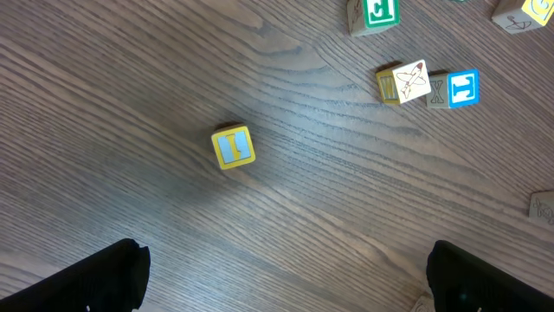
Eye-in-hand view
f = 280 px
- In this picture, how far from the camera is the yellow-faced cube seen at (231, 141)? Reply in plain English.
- From the look of it, the yellow-faced cube seen at (231, 141) is 224 mm from the camera.
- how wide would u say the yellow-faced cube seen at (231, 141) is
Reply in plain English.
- For the yellow-faced cube seen at (231, 141), the width is 30 mm.
